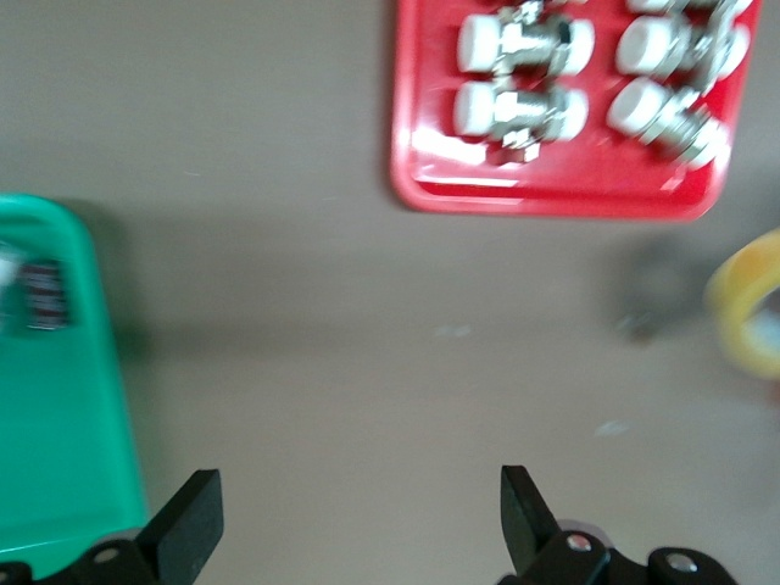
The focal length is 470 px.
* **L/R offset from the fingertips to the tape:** right 28.2 cm
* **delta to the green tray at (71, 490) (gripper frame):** left 27.9 cm, then down 13.3 cm, then forward 24.4 cm
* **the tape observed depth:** 36.4 cm
